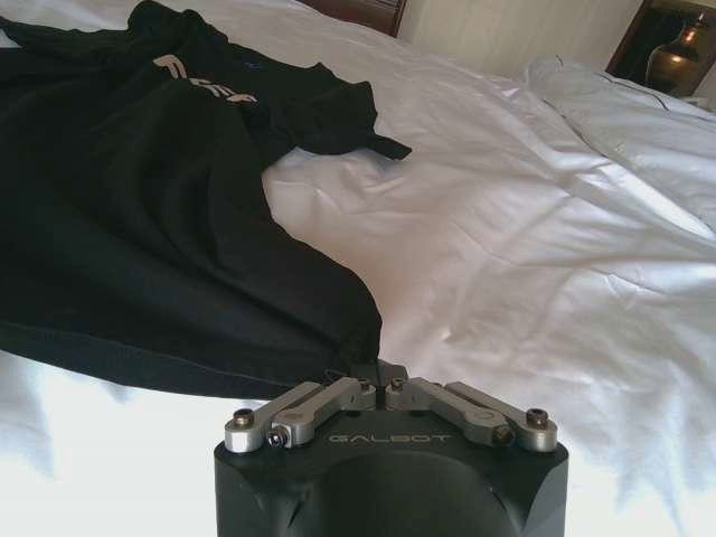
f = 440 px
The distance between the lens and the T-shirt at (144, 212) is 29 centimetres.
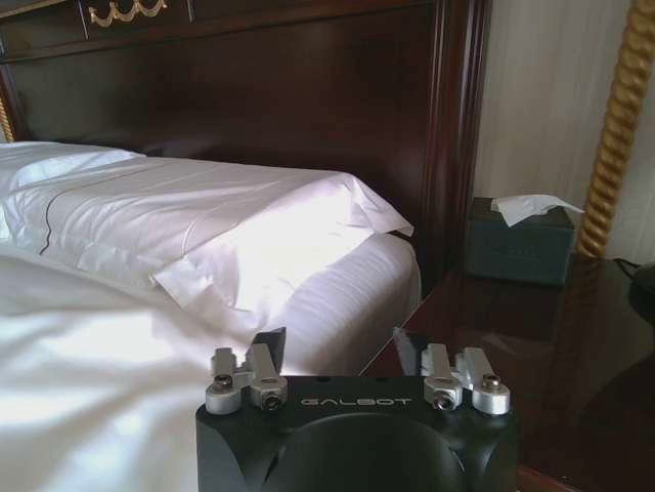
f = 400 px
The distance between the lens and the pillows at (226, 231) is 52 centimetres.
